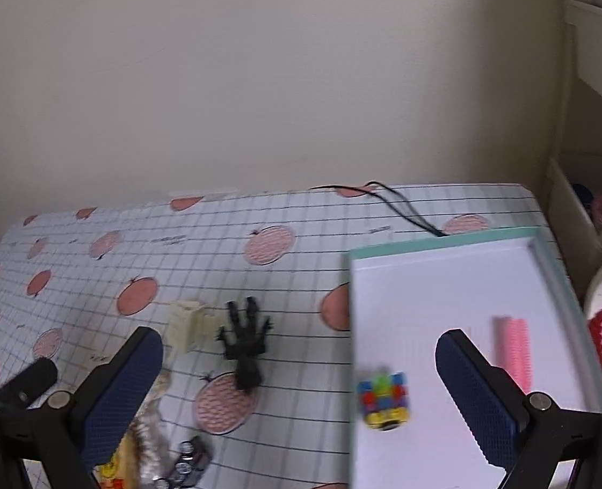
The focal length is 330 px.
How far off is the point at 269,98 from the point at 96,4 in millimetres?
372

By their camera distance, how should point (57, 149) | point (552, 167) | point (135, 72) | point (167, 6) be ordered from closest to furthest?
point (167, 6) < point (552, 167) < point (135, 72) < point (57, 149)

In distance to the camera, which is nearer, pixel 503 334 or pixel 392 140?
pixel 503 334

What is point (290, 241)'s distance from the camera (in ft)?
1.41

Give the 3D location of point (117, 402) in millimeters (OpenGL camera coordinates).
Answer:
(-49, -43, -71)

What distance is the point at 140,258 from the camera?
18.51 inches

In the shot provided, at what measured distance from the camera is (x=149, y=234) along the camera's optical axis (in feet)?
1.67

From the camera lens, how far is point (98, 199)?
2.334 feet

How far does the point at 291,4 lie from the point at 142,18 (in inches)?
9.82

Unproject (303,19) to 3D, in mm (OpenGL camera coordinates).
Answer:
(4, 311, -381)

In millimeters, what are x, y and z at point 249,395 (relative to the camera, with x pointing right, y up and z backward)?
(-49, -146, -293)

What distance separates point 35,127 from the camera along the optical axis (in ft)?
1.90

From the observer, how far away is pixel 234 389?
300 millimetres

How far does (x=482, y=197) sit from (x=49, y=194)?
1.03m

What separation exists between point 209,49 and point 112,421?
0.51m

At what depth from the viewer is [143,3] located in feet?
1.24

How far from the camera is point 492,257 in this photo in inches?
13.11

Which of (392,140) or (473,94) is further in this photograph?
(392,140)

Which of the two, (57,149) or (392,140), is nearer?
(392,140)

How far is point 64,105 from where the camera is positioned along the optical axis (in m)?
0.53

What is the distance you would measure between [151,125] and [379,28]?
43.0 cm

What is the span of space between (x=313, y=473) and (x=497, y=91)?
53.1 centimetres

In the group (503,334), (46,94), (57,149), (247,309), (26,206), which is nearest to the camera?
(503,334)
